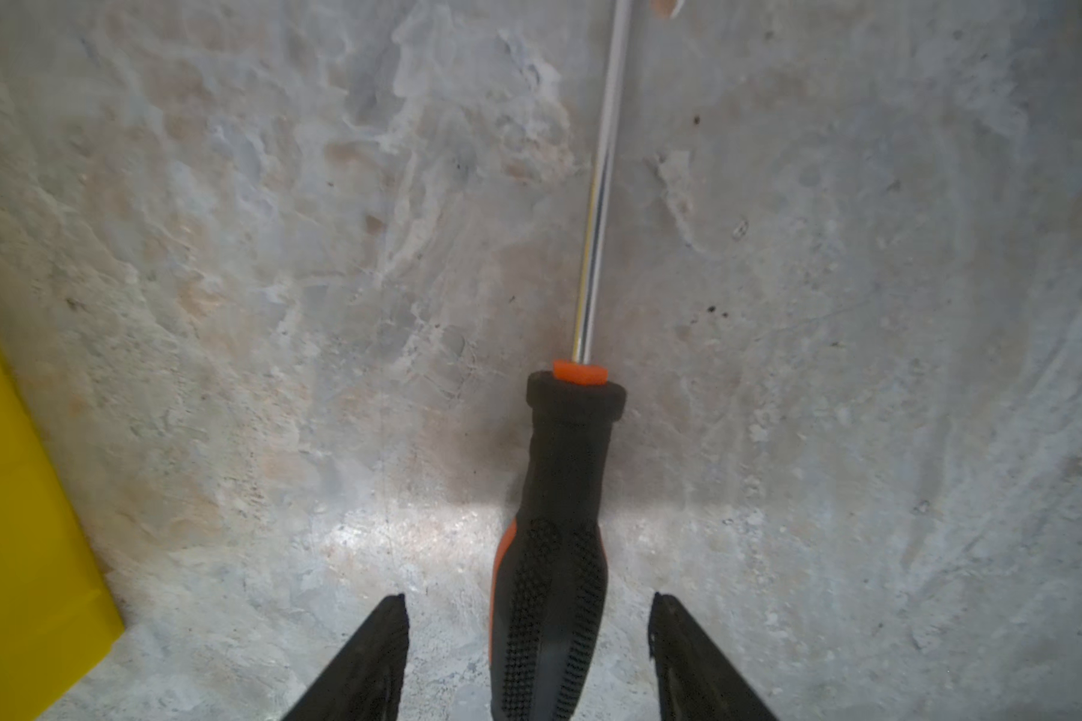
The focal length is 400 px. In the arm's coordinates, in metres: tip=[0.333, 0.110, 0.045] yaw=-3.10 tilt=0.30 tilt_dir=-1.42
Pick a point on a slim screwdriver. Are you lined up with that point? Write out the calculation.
Slim screwdriver: at (557, 562)
Going straight down, the gripper lands at: (538, 599)
Error right in the picture ≈ 0.004 m
Error up in the picture ≈ 0.008 m
Picture right, in the arm's axes = (cos(yaw), sin(yaw)) = (cos(-3.10), sin(-3.10)) = (-0.999, -0.042)
Picture up, in the arm's axes = (-sin(yaw), cos(yaw)) = (0.042, -0.999)
Move = error right * picture right + error up * picture up = 0.004 * (-0.999, -0.042) + 0.008 * (0.042, -0.999) = (-0.004, -0.008) m
New position = tip + move = (0.333, 0.110) + (-0.004, -0.008) = (0.329, 0.102) m
Distance to move = sqrt((-0.004)^2 + (-0.008)^2) = 0.009 m
Lined up (within 0.02 m)? 0.009 < 0.02, so yes
